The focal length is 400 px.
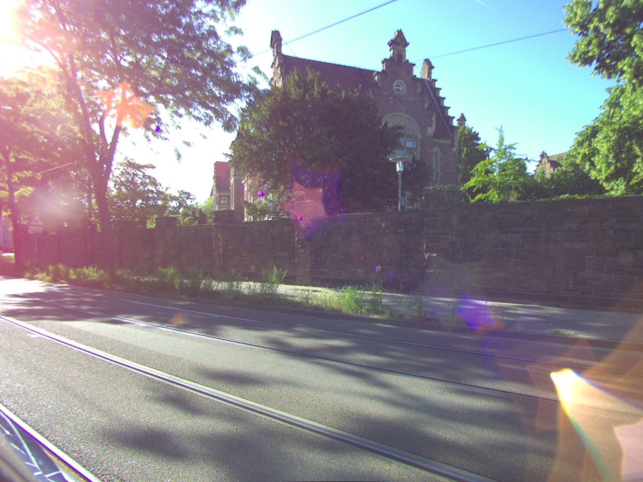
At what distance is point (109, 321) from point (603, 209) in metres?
10.7

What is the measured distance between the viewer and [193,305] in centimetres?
1093

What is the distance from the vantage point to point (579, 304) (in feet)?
27.0

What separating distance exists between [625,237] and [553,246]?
1320mm

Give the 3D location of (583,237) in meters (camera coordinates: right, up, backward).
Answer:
(5.53, 0.06, -8.23)

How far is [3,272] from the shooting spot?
2550 cm

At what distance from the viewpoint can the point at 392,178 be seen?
18309 millimetres

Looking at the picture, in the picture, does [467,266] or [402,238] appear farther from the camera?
[402,238]

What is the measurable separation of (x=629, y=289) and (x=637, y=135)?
8.91 meters

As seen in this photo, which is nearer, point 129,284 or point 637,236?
point 637,236

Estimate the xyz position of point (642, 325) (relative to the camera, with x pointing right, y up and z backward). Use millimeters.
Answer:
(5391, -1376, -6510)

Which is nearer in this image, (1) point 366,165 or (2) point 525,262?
(2) point 525,262

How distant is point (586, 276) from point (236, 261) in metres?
11.8

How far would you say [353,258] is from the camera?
12219 mm

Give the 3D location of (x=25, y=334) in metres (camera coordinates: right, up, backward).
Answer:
(-5.20, -1.60, -7.28)

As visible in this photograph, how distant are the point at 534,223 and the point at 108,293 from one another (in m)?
13.6

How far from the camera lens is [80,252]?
2622 centimetres

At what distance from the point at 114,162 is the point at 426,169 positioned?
45.1ft

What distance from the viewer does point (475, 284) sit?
31.9 feet

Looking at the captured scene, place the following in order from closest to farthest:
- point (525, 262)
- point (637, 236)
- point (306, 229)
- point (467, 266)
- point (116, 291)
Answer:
point (637, 236) < point (525, 262) < point (467, 266) < point (306, 229) < point (116, 291)

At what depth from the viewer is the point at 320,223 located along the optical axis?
42.8 feet

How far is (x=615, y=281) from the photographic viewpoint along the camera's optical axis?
7.84 meters

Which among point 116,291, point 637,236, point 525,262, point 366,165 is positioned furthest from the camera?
point 366,165
